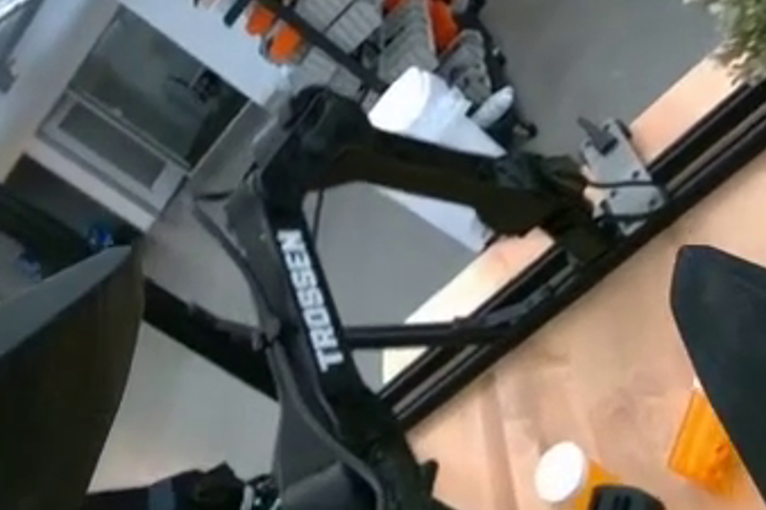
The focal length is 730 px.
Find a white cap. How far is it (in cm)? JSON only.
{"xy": [560, 477], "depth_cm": 54.0}
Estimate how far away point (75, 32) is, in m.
5.15
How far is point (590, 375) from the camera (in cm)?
67.3
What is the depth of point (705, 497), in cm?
51.1
